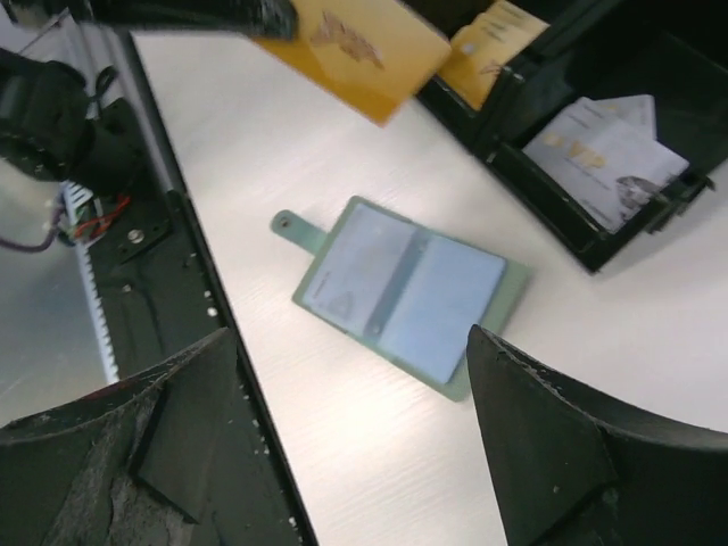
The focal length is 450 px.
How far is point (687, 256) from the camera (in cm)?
28.7
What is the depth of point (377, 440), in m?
0.32
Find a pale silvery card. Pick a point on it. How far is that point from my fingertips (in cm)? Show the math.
Where the fingertips would meet: at (352, 337), depth ≈ 14.9 cm
Pale silvery card: at (635, 108), depth ≈ 31.1 cm
Ahead = object depth − fingertip depth = 31.1 − 14.9 = 16.2 cm
Right of the fingertips ≈ 19.6 cm
Down from the fingertips ≈ -13.9 cm
Straight-line distance = √(ahead² + right² + down²) = √(16.2² + 19.6² + (-13.9)²) = 29.0 cm
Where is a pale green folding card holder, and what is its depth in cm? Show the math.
Position in the image: (388, 321)
Edge pixels: (354, 337), (415, 224)
Size in pixels = √((415 − 354)² + (337 − 224)²) = 128 px
Real size ≈ 9.9 cm
Distance = focal length × real size / size in pixels = 450 × 9.9 / 128 = 34.8 cm
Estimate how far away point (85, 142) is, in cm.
40.3
